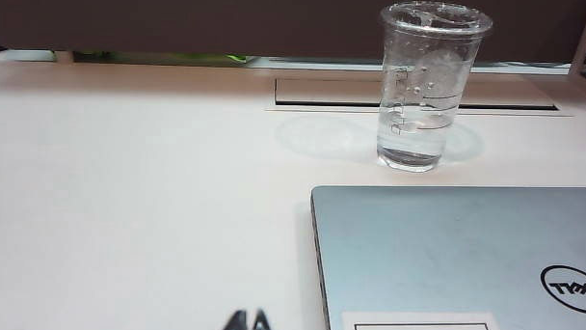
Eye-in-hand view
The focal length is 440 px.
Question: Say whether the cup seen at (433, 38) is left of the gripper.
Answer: No.

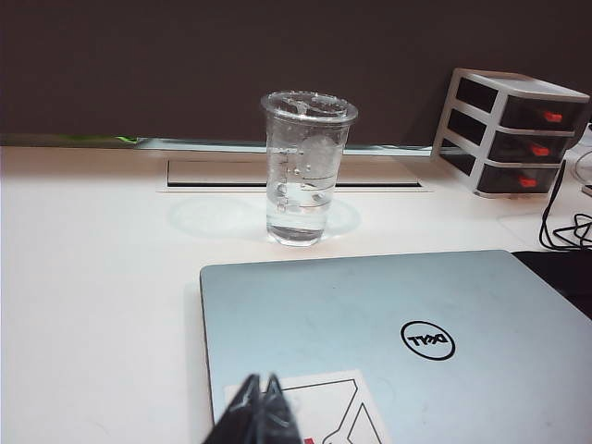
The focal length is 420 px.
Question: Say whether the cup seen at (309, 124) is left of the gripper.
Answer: No.

